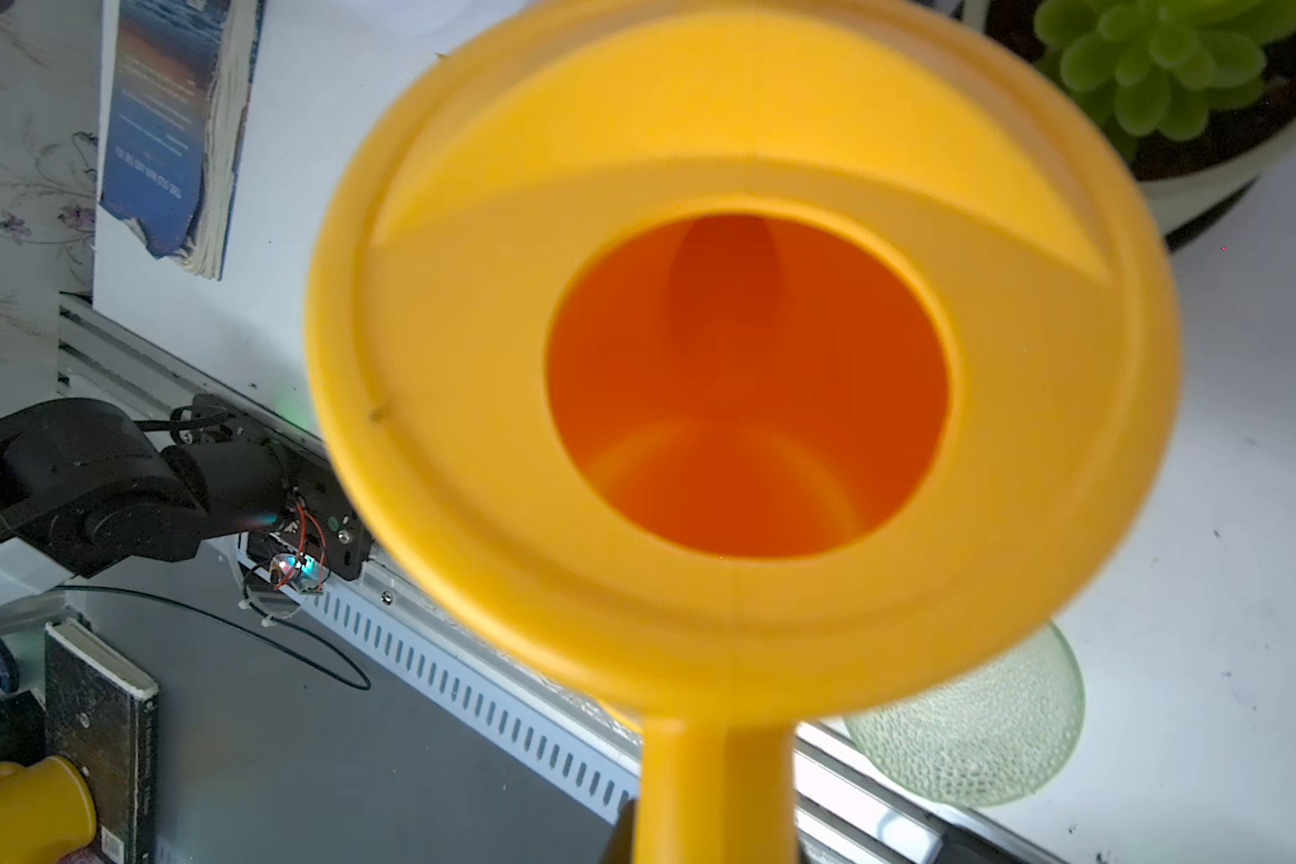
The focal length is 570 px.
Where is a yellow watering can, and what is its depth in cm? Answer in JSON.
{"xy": [697, 175], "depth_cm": 6.4}
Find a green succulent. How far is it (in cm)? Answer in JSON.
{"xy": [1148, 61], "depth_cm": 15.8}
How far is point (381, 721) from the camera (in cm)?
44.3
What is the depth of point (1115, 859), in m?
0.270
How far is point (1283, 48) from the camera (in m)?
0.155
